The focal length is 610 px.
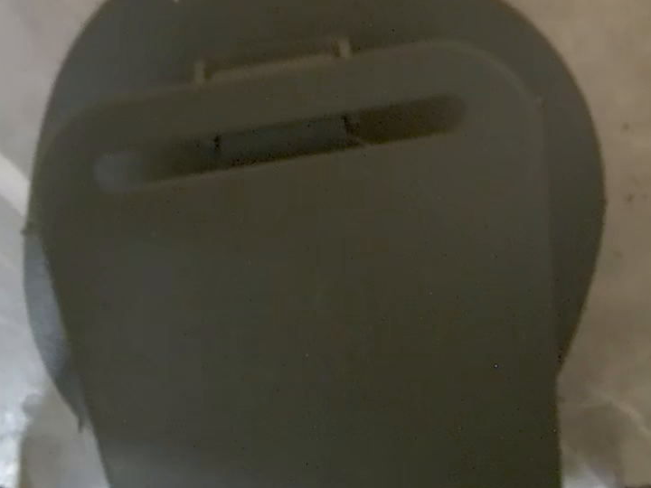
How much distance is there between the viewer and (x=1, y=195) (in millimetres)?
88

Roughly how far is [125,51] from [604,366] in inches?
3.28

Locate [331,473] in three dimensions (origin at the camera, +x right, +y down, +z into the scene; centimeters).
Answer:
(0.1, 2.8, 8.4)

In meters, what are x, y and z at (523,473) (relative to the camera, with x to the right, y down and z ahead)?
(0.026, 0.027, 0.084)

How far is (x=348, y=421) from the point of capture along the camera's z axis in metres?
0.081

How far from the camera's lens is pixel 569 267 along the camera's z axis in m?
0.091

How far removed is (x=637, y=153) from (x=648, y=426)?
41 mm

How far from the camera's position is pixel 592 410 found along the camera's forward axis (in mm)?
100

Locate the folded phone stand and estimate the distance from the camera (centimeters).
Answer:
(303, 286), 7.4 centimeters

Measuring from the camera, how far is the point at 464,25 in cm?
8.1

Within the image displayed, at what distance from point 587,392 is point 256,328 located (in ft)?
0.181

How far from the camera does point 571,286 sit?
0.092m

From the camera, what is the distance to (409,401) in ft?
0.264

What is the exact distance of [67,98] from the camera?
0.271ft

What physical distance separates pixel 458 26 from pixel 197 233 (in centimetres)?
4.4

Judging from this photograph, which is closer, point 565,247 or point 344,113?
point 344,113
